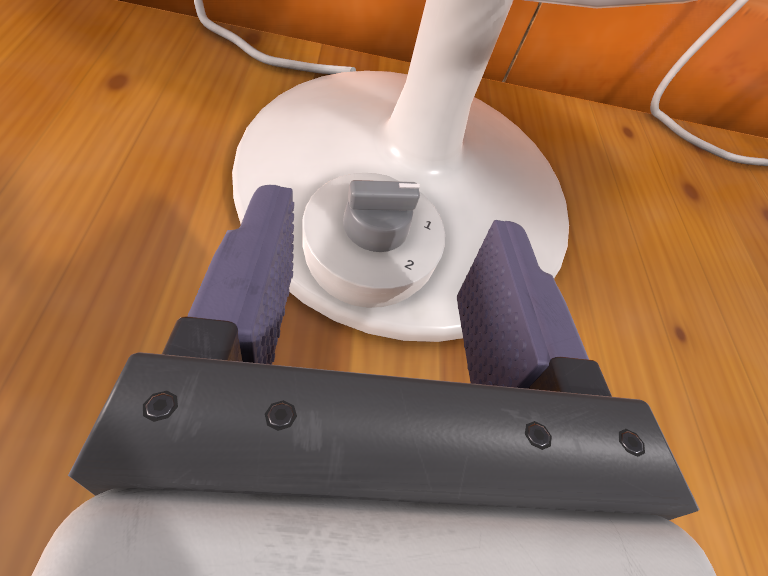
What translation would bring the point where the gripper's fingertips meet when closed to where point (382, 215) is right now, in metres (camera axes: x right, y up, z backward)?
(-0.001, 0.019, -0.041)

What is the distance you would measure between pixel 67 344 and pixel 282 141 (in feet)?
0.48

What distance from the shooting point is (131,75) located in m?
0.26

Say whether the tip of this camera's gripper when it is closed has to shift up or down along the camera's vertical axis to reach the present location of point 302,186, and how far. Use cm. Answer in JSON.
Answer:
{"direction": "up", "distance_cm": 4.1}

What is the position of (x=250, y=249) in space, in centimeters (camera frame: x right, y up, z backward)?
(-3.2, 0.9, -9.2)

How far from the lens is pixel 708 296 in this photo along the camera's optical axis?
0.837ft

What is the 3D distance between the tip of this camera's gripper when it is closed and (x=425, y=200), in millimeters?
80

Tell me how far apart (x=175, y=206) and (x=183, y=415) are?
191mm

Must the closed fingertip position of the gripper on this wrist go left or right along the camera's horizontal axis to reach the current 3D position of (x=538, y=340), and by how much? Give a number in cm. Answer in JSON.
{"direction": "right", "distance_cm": 3.5}

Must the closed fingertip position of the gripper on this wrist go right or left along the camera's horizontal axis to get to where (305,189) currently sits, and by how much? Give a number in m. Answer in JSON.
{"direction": "left", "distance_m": 0.042}

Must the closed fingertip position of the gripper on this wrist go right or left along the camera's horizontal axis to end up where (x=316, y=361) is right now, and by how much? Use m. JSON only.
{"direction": "left", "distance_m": 0.033}

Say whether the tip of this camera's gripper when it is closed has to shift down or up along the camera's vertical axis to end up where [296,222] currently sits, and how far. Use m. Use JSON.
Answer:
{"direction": "up", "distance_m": 0.021}

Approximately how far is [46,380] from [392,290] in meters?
0.15

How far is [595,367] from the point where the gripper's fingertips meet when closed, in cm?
7.1

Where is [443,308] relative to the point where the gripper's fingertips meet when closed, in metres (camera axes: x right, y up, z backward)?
(0.029, -0.023, -0.063)

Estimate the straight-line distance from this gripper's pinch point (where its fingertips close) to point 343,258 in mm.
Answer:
48

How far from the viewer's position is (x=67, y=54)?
0.26m

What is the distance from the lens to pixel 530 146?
10.63 inches

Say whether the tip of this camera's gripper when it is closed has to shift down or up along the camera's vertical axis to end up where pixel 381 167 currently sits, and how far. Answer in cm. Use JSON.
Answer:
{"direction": "up", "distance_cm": 5.1}

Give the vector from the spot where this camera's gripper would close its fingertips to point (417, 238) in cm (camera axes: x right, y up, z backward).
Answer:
(1.6, 1.1, -5.7)
